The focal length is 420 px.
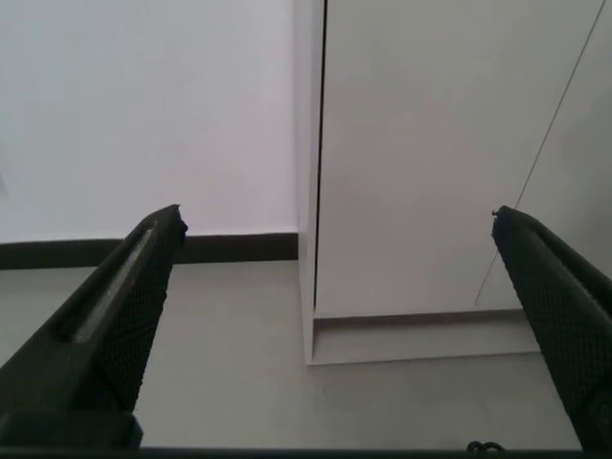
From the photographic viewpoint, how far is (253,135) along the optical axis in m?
0.774

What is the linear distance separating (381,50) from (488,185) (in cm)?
23.8

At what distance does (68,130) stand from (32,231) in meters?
0.262

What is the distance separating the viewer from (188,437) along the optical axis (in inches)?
26.13

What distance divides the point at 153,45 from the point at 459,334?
75.6 centimetres

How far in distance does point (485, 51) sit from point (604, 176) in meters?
0.265

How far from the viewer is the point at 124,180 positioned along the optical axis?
806 millimetres

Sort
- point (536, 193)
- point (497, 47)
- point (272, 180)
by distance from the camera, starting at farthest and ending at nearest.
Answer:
point (272, 180), point (536, 193), point (497, 47)

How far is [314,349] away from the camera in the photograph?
766 millimetres

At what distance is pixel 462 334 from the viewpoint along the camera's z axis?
0.806 m

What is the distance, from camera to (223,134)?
0.767 metres

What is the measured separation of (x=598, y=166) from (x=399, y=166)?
0.880 feet

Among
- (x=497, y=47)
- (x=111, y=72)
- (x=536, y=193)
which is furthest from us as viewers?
(x=111, y=72)

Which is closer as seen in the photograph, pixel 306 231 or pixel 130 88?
pixel 306 231

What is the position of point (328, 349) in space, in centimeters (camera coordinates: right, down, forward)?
(3.9, 22.4, 77.1)

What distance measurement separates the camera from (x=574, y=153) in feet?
1.707

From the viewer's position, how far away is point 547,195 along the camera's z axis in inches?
21.92

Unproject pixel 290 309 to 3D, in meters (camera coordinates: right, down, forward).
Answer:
(-0.036, 0.163, 0.850)

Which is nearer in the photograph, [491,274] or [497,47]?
[497,47]

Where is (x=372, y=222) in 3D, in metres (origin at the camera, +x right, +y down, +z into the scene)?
(0.088, -0.010, 0.560)

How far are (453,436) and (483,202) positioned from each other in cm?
38.9

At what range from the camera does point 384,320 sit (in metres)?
0.805

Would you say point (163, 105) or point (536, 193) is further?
point (163, 105)
